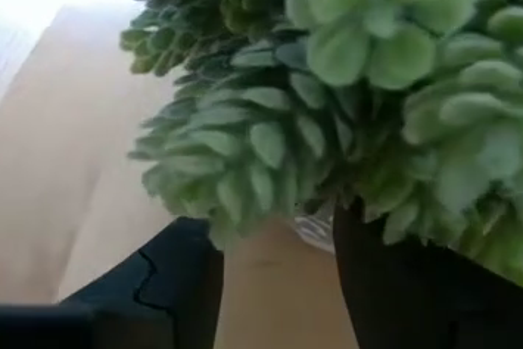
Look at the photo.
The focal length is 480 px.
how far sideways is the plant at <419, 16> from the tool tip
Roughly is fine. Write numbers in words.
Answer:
right by thirteen millimetres
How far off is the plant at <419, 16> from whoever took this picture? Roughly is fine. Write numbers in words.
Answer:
fifty-seven millimetres
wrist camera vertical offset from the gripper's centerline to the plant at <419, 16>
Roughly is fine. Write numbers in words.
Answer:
up by forty-nine millimetres
